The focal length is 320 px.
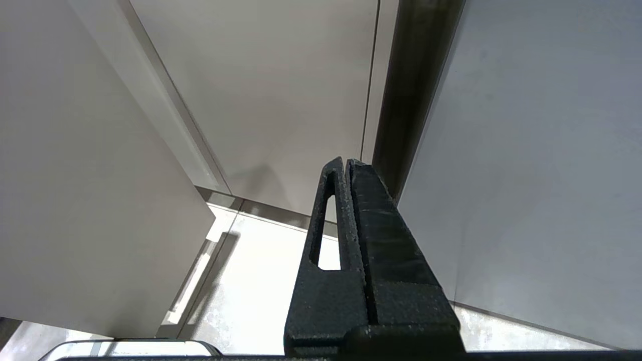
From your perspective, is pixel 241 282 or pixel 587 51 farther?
pixel 241 282

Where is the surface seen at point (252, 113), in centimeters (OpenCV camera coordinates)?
(-11.1, -11.2, 51.8)

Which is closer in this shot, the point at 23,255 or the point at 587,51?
the point at 587,51

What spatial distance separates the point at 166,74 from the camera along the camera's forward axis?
0.497 meters

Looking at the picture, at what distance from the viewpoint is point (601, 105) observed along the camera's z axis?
0.810 feet

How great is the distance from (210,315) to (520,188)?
2.381ft

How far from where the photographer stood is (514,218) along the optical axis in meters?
0.401

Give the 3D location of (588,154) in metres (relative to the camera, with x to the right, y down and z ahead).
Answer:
(0.242, -0.027, 0.288)

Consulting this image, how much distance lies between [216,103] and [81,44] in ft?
0.620

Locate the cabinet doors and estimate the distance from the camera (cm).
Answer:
(281, 100), 47.0 cm

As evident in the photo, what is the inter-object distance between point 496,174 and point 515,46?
0.502ft

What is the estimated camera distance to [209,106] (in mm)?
534

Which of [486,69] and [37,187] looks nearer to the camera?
[486,69]

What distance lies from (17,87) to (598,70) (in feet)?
1.677

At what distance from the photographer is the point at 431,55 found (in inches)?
12.20

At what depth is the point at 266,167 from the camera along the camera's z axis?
649 millimetres

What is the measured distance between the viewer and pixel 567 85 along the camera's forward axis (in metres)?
0.242

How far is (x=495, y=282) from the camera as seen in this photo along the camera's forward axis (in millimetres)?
576

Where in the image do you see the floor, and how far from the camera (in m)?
(261, 290), 0.800 m
